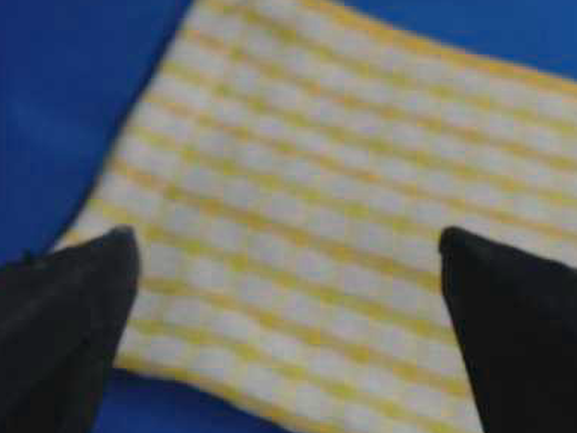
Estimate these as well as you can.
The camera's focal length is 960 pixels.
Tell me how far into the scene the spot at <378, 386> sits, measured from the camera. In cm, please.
25.6cm
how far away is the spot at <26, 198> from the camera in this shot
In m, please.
0.288m
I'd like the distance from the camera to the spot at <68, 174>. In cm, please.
29.3cm
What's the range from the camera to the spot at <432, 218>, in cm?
28.1cm
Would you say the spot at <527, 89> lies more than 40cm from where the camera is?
No
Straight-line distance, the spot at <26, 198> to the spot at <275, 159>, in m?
0.076m
